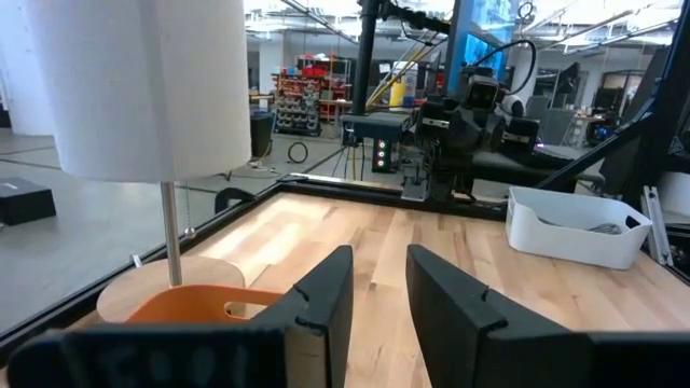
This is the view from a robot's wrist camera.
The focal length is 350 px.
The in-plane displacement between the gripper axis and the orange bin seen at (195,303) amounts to 13.9cm left and 12.9cm down.
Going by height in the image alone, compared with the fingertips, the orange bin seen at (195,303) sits lower.
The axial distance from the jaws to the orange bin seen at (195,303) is 14.8cm.
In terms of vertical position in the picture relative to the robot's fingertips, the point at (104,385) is further down.
